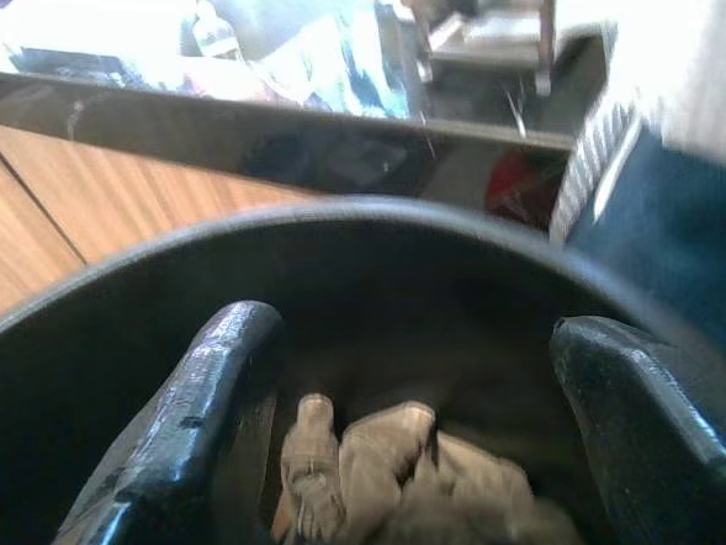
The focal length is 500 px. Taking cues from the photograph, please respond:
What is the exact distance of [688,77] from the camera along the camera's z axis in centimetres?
19.2

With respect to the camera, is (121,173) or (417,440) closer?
(417,440)

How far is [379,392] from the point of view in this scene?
0.895 ft

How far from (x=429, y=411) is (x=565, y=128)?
10.85 inches

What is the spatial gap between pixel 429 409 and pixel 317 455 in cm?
6.4

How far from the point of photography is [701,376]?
6.6 cm

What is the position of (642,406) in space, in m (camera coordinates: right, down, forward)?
(0.040, 0.019, 0.069)

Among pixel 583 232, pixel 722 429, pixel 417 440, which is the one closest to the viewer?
pixel 722 429

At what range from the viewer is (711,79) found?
7.21 inches

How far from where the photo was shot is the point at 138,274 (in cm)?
20.5

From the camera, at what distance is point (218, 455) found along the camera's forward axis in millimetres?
61

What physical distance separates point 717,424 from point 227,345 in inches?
2.62

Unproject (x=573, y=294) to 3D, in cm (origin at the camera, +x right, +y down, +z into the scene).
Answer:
(6.2, 0.6, 14.5)

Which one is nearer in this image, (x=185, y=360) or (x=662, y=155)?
(x=185, y=360)

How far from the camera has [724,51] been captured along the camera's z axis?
0.173 m

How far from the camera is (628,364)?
7.4 centimetres

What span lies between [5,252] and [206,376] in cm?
120.0

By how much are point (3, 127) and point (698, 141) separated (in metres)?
1.101

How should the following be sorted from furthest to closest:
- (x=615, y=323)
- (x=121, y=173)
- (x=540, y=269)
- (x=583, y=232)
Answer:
1. (x=121, y=173)
2. (x=583, y=232)
3. (x=540, y=269)
4. (x=615, y=323)

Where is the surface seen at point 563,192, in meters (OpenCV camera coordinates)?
(0.152, -0.060, 0.375)

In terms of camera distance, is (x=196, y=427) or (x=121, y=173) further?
(x=121, y=173)

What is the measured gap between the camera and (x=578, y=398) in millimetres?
91

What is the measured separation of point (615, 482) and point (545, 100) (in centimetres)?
42.9
